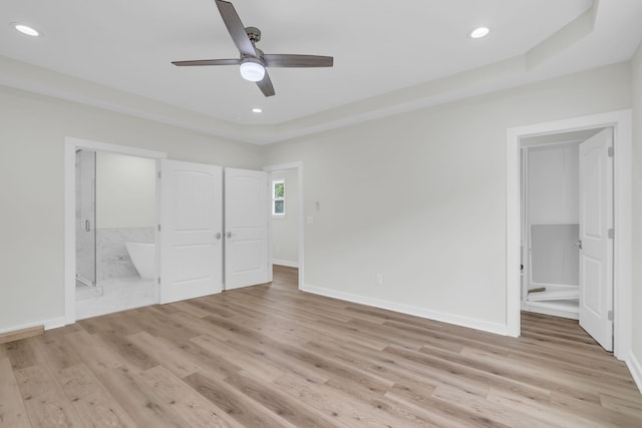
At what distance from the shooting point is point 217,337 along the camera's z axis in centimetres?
318

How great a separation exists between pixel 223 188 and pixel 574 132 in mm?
5044

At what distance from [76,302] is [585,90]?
6.66 m

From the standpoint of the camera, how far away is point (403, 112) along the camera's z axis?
4.00 m

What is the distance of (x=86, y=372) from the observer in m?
2.46

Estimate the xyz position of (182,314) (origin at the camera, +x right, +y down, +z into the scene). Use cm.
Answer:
(-180, 130, 393)

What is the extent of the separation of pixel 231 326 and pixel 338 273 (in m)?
1.82

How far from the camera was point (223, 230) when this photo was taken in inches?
203

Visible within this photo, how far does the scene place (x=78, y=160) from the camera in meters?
5.56

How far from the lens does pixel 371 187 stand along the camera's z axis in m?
4.32

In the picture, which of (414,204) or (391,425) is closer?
(391,425)

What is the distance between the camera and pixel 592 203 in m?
3.13

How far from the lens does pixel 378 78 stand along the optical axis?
340 centimetres

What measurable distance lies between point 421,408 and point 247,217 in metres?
4.17

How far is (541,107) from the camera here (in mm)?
3053

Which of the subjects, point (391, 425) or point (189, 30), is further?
point (189, 30)

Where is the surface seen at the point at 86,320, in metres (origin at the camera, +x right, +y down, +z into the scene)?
(-2.85, 1.29, 3.69)

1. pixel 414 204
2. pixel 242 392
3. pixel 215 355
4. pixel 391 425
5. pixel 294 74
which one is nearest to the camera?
pixel 391 425

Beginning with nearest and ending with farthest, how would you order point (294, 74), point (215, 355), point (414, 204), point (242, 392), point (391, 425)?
1. point (391, 425)
2. point (242, 392)
3. point (215, 355)
4. point (294, 74)
5. point (414, 204)

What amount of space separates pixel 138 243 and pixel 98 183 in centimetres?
140

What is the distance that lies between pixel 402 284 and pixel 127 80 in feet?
13.5

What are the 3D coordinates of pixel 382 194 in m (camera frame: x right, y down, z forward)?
(0.85, -0.26, 4.20)

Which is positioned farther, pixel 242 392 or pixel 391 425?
pixel 242 392
